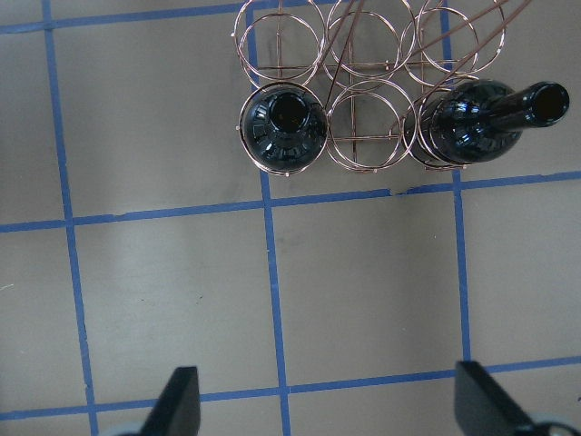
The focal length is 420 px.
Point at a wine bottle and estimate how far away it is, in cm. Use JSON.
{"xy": [475, 123], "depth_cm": 34.4}
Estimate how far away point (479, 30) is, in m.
0.516
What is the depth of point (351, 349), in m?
0.535
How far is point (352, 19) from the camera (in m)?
0.510
